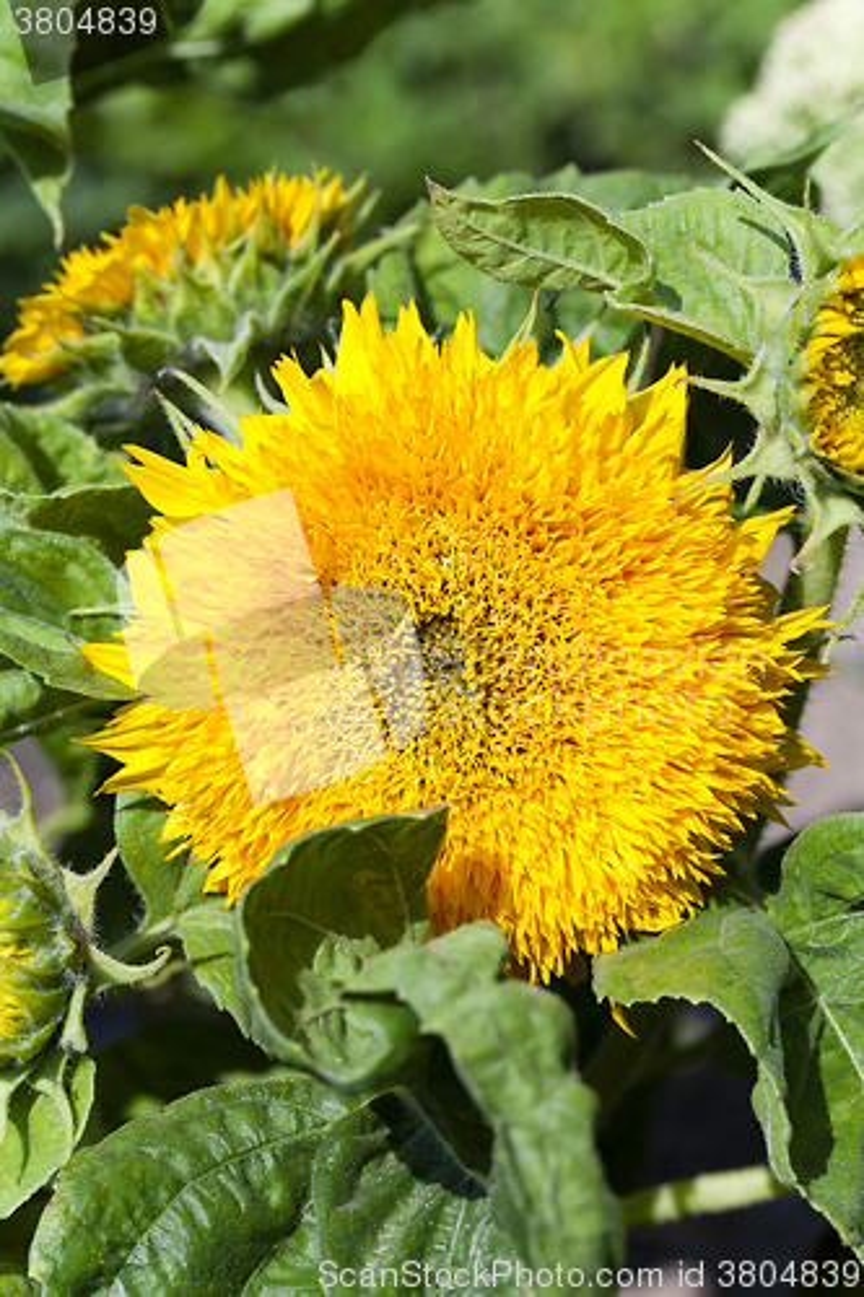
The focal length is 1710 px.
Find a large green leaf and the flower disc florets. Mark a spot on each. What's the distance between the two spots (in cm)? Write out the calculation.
Large green leaf: pixel (644, 250), depth ≈ 35.8 cm
Flower disc florets: pixel (491, 642), depth ≈ 35.9 cm
Gap in the image plane ≈ 8.8 cm
Depth gap = 35.9 − 35.8 = 0.1 cm
Distance = √(gap in the image plane² + depth gap²) = √(8.8² + 0.1²) = 8.8 cm
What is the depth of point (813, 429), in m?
0.347
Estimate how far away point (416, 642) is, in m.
0.362
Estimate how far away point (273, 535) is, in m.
0.347
